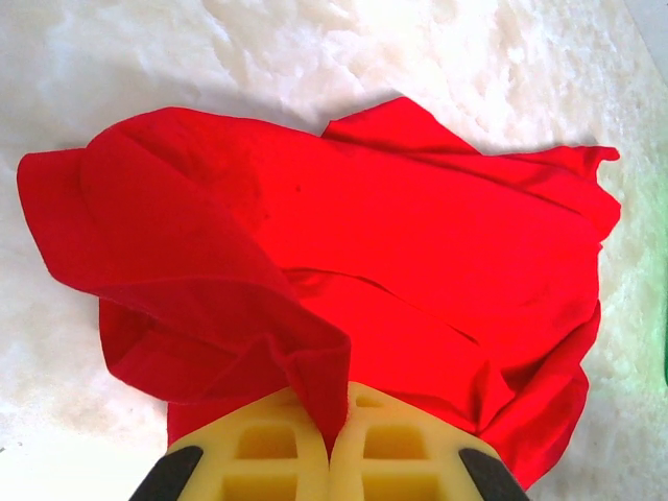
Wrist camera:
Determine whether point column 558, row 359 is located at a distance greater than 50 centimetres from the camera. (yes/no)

No

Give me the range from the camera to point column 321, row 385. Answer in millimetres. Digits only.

76

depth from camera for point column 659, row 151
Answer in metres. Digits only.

0.547

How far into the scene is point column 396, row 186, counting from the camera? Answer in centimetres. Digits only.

26.7

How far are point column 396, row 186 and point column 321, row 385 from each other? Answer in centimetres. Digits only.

20.7

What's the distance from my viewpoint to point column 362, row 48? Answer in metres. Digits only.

0.270

